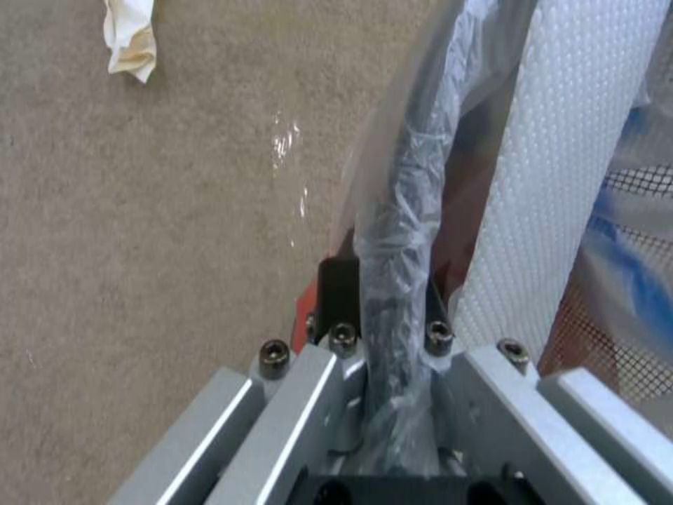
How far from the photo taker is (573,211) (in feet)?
0.457

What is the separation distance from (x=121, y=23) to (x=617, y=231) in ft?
1.676

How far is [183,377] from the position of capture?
1.134 feet

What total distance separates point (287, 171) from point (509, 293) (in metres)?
0.347

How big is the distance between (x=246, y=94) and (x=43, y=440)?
35.5cm

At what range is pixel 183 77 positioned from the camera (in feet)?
1.459

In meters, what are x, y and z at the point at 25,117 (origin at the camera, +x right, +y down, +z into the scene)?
(-0.347, -0.112, 0.379)

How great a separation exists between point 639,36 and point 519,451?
117 millimetres

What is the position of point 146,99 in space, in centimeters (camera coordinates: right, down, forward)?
(-23.6, -14.2, 42.3)

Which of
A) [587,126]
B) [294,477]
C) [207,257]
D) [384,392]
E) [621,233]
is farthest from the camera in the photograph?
[207,257]

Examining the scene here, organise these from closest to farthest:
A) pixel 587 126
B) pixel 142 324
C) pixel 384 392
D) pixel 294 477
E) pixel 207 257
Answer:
pixel 294 477
pixel 384 392
pixel 587 126
pixel 142 324
pixel 207 257

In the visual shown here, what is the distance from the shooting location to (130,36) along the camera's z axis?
40.6 cm

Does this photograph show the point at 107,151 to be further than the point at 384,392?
Yes

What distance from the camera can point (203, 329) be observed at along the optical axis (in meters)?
0.364

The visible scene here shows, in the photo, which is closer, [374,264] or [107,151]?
[374,264]

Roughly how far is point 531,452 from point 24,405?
40.7 centimetres

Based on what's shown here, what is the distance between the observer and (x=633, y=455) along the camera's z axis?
0.204 feet

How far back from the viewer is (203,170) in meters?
0.415

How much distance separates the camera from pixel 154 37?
0.436 meters

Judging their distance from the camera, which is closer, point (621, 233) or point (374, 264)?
point (374, 264)

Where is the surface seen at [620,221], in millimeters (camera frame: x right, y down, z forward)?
(152, -12, 183)

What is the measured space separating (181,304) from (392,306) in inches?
12.89

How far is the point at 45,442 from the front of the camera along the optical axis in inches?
11.91
